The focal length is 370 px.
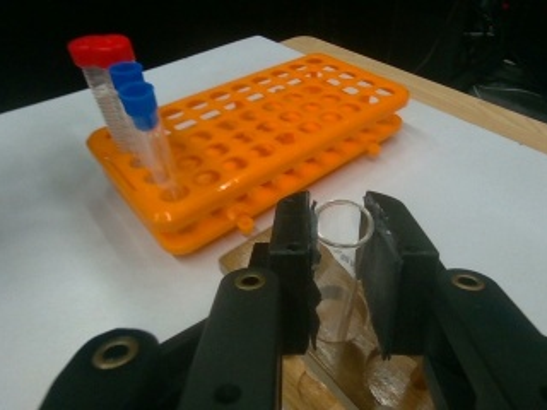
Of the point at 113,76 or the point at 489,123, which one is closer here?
the point at 113,76

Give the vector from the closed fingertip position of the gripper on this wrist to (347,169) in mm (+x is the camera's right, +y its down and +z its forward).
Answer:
(47, -36, 205)

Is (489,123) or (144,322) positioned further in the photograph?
(489,123)

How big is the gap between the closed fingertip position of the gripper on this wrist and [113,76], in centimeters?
14.1

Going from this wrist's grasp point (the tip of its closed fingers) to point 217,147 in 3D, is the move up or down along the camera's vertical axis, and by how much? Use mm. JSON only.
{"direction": "up", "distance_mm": 48}

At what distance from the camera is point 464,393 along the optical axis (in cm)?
6.3

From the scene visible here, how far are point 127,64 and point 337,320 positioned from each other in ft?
0.563

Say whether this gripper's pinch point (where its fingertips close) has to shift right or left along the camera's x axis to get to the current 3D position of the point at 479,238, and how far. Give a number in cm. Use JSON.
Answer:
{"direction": "right", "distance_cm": 12.9}

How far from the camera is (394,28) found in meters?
1.397

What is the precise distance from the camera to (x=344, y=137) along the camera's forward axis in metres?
0.285

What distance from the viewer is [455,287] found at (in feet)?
0.217

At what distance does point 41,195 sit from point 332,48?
44.7 centimetres

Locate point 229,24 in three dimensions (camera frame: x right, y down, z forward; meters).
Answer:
(-0.147, -0.617, 1.280)

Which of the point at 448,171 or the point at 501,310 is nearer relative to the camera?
the point at 501,310

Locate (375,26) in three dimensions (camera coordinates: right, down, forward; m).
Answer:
(0.402, -0.705, 1.433)

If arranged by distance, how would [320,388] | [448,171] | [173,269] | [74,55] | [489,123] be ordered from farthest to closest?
[489,123] > [448,171] > [173,269] > [74,55] > [320,388]

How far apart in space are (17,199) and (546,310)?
38.6 cm

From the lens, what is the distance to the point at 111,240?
0.271 m

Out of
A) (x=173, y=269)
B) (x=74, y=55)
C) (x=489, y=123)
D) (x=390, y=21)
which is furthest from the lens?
(x=390, y=21)

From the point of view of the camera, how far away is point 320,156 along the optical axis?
0.293 m

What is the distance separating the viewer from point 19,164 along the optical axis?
34.3 centimetres

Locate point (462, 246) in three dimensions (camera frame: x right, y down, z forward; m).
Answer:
(0.131, 0.029, 0.248)

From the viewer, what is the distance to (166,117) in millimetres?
312

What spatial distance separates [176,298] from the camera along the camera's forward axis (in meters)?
0.233

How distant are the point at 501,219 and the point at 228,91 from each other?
245mm

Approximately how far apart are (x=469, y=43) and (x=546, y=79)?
0.334m

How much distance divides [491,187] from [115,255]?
0.291m
